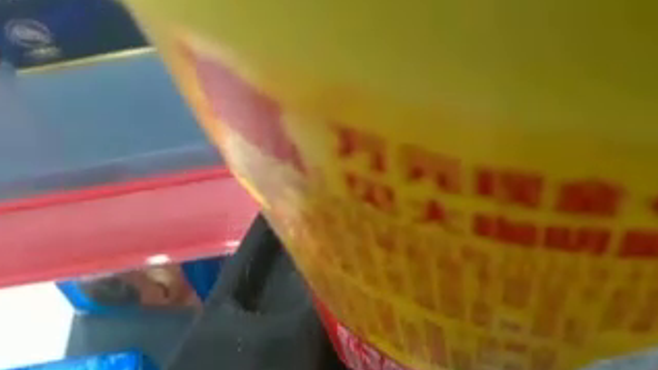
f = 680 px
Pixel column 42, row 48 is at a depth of 32.7 cm.
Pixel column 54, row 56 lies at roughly 33.0 cm from the camera.
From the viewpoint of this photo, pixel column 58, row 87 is 32.8 cm away.
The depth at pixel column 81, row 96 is 32.2 cm.
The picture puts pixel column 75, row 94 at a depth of 32.3 cm.
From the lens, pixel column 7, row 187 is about 30.4 cm away.
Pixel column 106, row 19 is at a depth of 31.6 cm.
